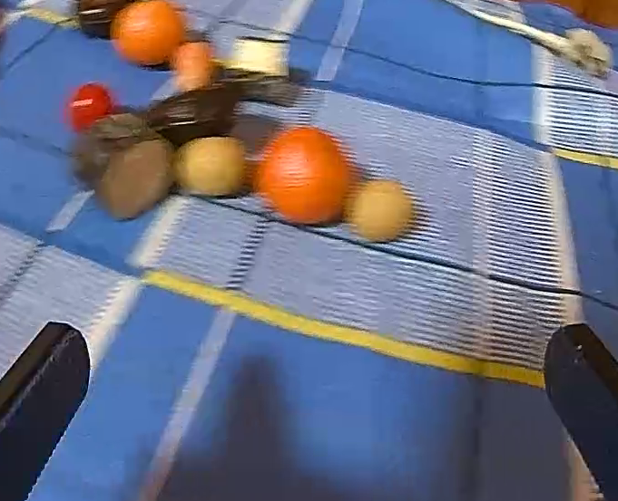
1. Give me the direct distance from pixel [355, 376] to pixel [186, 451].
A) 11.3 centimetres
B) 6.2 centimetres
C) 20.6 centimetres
B) 6.2 centimetres
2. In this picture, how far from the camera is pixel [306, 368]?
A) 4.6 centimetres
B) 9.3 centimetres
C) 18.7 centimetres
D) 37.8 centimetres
C) 18.7 centimetres
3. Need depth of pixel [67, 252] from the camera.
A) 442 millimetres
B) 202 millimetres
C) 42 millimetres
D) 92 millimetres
B) 202 millimetres
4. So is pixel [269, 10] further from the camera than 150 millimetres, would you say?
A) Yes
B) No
A) Yes
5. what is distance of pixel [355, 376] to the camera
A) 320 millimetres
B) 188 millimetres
B) 188 millimetres
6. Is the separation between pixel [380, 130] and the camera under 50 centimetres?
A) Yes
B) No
A) Yes
